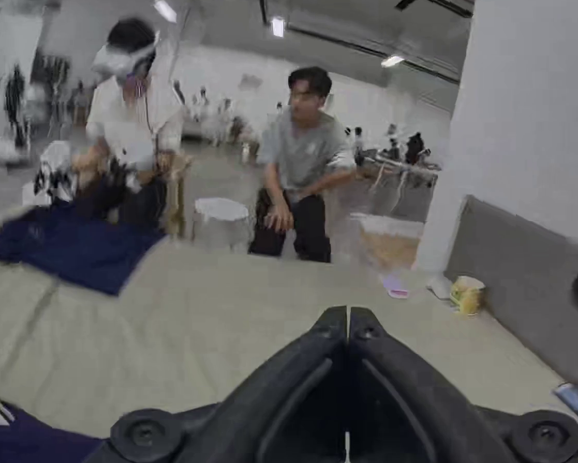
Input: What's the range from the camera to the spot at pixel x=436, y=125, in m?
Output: 7.420
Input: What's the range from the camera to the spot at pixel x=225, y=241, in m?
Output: 1.547
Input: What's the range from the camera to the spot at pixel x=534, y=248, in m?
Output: 0.715
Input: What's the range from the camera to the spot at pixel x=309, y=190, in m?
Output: 1.570
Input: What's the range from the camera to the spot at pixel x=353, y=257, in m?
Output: 2.523
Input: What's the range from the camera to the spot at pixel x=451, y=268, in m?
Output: 1.152
